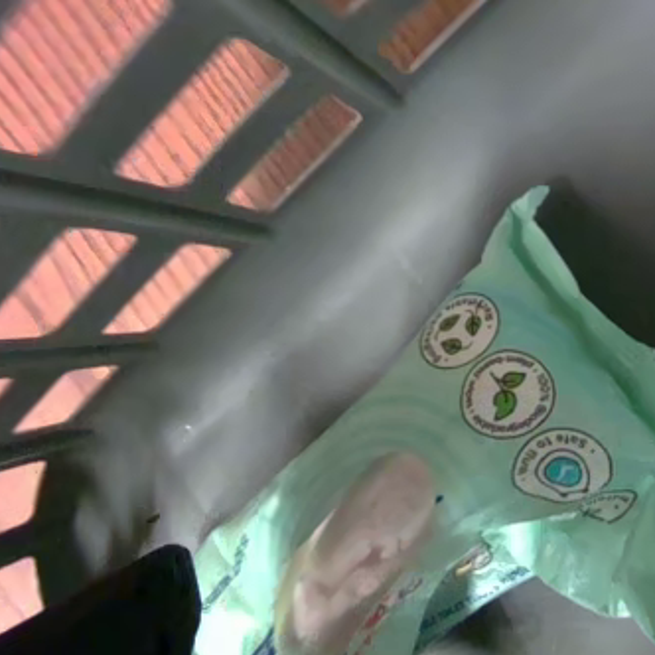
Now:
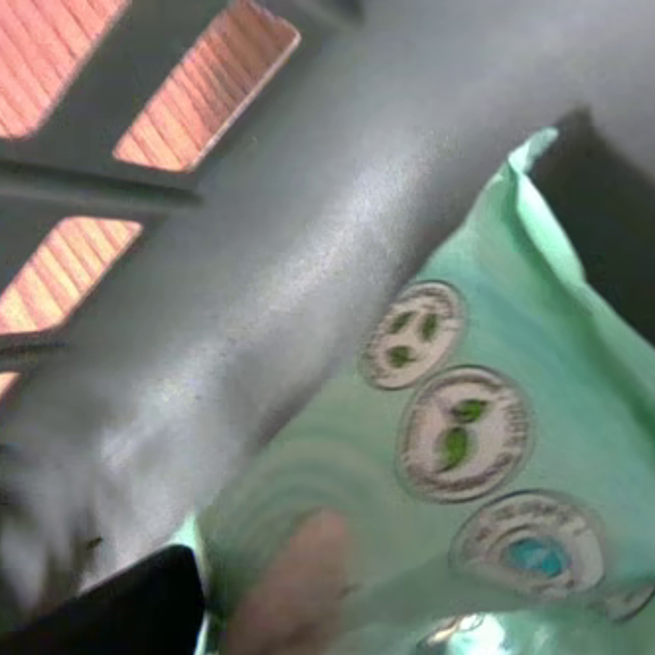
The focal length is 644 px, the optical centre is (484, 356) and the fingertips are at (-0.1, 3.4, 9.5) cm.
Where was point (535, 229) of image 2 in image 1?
[540, 258]
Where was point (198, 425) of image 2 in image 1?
[249, 415]
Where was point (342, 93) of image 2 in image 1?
[381, 157]
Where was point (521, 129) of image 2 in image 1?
[518, 187]
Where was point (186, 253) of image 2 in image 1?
[259, 274]
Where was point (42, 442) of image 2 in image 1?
[120, 429]
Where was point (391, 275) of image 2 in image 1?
[415, 295]
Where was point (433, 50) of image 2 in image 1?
[451, 128]
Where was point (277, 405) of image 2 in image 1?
[320, 396]
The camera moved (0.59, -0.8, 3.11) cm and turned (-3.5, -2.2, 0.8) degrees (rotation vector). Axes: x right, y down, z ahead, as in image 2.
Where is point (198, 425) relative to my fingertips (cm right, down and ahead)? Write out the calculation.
In image 1: (249, 415)
Lens distortion: small
Corrected for the turn = (249, 415) rotated by (3.5, 2.2, -0.8) degrees = (278, 378)
Parallax in x = 278 − 198 = 80 px
Pixels from centre = 278 − 484 = -206 px
Depth = (focal length × move right − pixels from centre × move ahead) / parallax = (644 × 0.59 − (-206) × 3.11) / 80 = (379.96 − (-640.66)) / 80 = 1020.62 / 80 = 12.8 cm
Right of the camera = (x − centre x) × depth / focal length = (198 − 484) × 12.8 / 644 = -5.7 cm
Down from the camera = (y − centre y) × depth / focal length = (425 − 356) × 12.8 / 644 = 1.4 cm
From the fingertips = (right, down, depth) − fingertips = (-5.7, 1.4, 12.8) − (-0.1, 3.4, 9.5) = (-5.6, -2.0, 3.3) cm
If I closed now, would that point be between the fingertips? no
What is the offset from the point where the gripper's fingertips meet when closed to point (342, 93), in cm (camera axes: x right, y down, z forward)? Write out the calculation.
In image 1: (381, 157)
Lens distortion: small
Corrected for the turn = (381, 157) rotated by (3.5, 2.2, -0.8) degrees = (401, 116)
Parallax in x = 401 − 342 = 59 px
Pixels from centre = 401 − 484 = -83 px
Depth = (focal length × move right − pixels from centre × move ahead) / parallax = (644 × 0.59 − (-83) × 3.11) / 59 = (379.96 − (-258.13)) / 59 = 638.09 / 59 = 10.8 cm
Right of the camera = (x − centre x) × depth / focal length = (342 − 484) × 10.8 / 644 = -2.4 cm
Down from the camera = (y − centre y) × depth / focal length = (93 − 356) × 10.8 / 644 = -4.4 cm
From the fingertips = (right, down, depth) − fingertips = (-2.4, -4.4, 10.8) − (-0.1, 3.4, 9.5) = (-2.3, -7.8, 1.3) cm
If I closed now, would that point be between the fingertips? no
